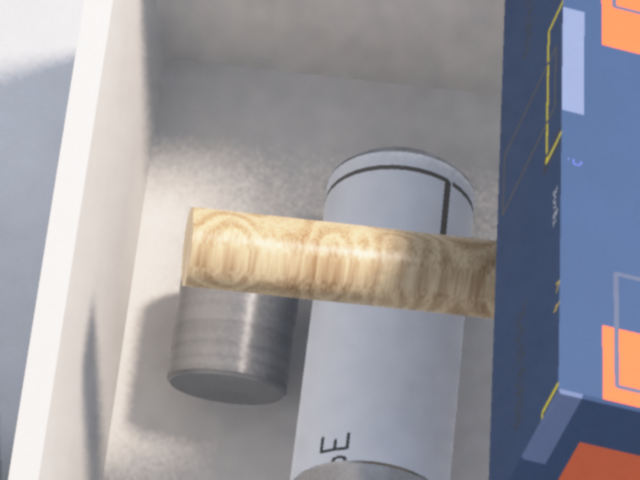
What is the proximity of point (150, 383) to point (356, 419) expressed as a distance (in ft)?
0.373

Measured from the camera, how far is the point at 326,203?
0.949 metres

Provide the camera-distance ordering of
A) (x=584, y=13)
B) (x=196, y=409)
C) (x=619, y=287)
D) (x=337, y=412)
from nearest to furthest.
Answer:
(x=619, y=287)
(x=584, y=13)
(x=337, y=412)
(x=196, y=409)

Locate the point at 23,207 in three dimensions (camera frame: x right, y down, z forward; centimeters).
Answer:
(-11.0, -1.2, 98.9)

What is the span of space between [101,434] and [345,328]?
0.099 metres

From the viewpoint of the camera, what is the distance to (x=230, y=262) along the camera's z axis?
0.814 m

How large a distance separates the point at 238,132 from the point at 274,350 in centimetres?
10.1

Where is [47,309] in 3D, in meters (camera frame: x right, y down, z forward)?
(-0.081, 0.021, 0.800)

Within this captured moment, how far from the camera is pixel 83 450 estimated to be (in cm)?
88.7

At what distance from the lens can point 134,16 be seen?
892mm

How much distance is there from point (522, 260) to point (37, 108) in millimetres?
303

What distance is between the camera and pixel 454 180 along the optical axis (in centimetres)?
94.0

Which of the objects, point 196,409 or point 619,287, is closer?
point 619,287

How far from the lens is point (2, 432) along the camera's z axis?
3.159 ft

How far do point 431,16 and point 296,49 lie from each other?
0.066 metres

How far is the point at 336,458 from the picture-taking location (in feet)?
2.861

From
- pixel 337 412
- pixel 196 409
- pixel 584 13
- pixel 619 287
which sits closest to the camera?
pixel 619 287

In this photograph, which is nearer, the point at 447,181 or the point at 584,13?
the point at 584,13

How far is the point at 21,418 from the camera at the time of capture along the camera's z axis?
789mm

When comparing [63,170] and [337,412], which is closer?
[63,170]

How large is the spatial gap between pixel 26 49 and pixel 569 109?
1.046ft

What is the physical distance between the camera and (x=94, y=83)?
822 millimetres

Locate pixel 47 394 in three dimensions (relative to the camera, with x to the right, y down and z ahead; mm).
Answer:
(-81, 46, 792)
